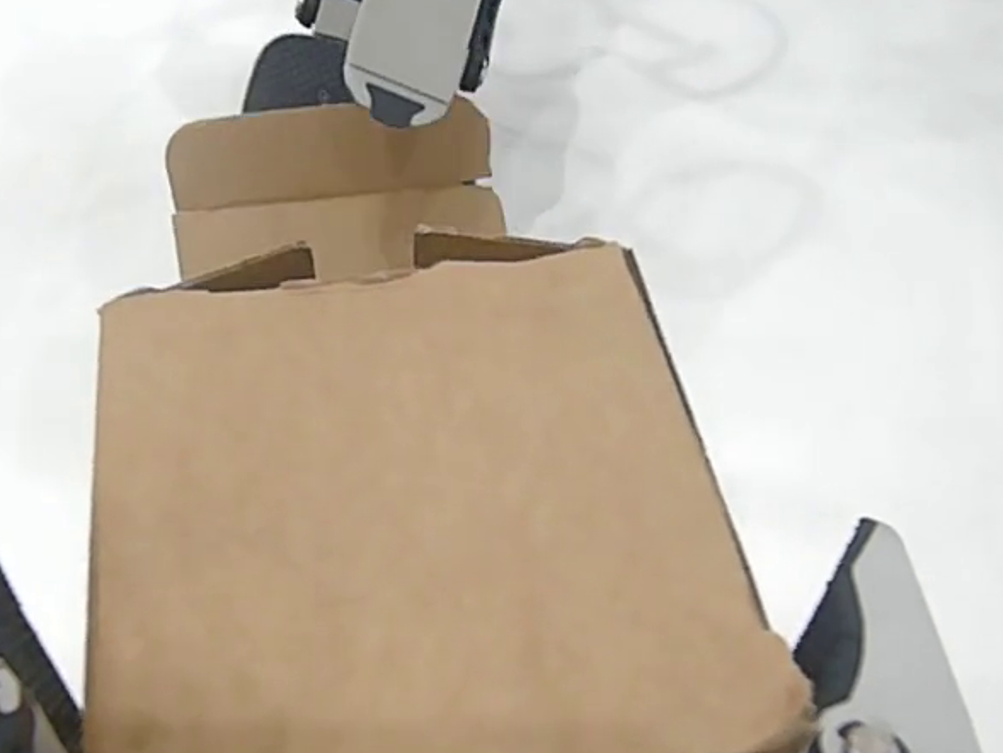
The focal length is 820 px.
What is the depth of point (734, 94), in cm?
27.6
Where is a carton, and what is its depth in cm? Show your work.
Position in the image: (394, 530)
Opposite edges: (93, 546), (695, 431)
Apparent size = sqrt((695 - 93)^2 + (546 - 431)^2) = 613 px
Real size: about 7.7 cm
Depth = focal length * real size / apparent size = 820 * 7.7 / 613 = 10.3 cm
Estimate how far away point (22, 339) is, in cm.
22.1
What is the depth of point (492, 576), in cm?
9.4
